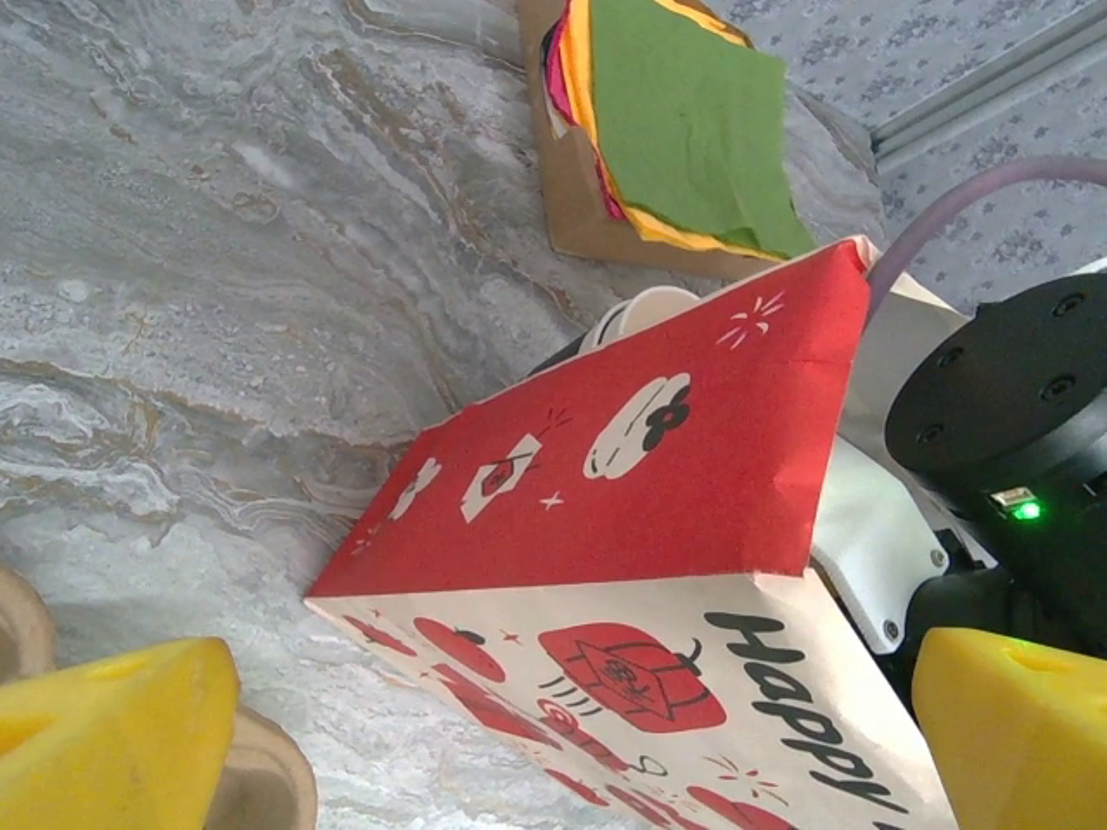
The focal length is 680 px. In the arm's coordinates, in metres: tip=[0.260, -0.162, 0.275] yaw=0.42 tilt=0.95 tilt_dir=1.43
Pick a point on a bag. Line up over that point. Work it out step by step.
Bag: at (578, 557)
Going straight down, the gripper lands at: (212, 646)
Offset right in the picture ~ 0.042 m
Offset up in the picture ~ 0.023 m
Picture right, in the arm's axes = (cos(yaw), sin(yaw)) = (cos(0.42), sin(0.42)) = (0.913, 0.408)
Picture up, in the arm's axes = (-sin(yaw), cos(yaw)) = (-0.408, 0.913)
Move = offset right * picture right + offset up * picture up = 0.042 * (0.913, 0.408) + 0.023 * (-0.408, 0.913) = (0.029, 0.038) m
Goal = tip + move = (0.260, -0.162) + (0.029, 0.038) = (0.289, -0.124) m
Length of the move = sqrt(0.029**2 + 0.038**2) = 0.048 m
Already lined up (within 0.02 m)? 0.048 >= 0.02, so no
